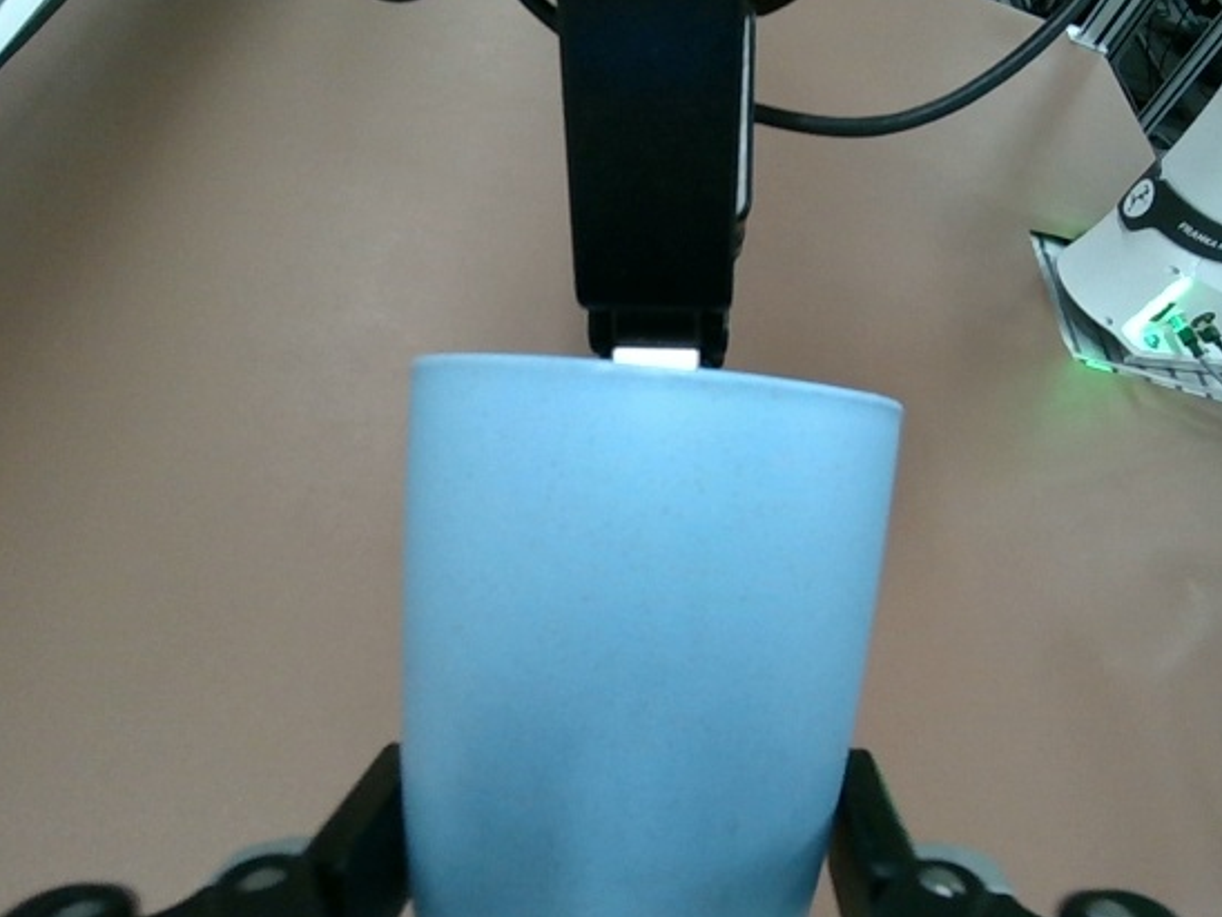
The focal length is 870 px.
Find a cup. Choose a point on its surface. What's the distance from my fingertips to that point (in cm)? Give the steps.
Where the fingertips would meet: pixel (628, 780), depth ≈ 16.4 cm
Cup: pixel (643, 554), depth ≈ 10.7 cm
Forward = object depth - fingertip depth = 10.7 - 16.4 = -5.7 cm
Right of the fingertips ≈ 0.6 cm
Down from the fingertips ≈ -5.0 cm
Distance = sqrt(forward^2 + right^2 + down^2) = sqrt((-5.7)^2 + 0.6^2 + (-5.0)^2) = 7.6 cm
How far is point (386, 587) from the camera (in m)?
0.499
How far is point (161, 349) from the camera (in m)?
0.545
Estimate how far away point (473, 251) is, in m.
0.680
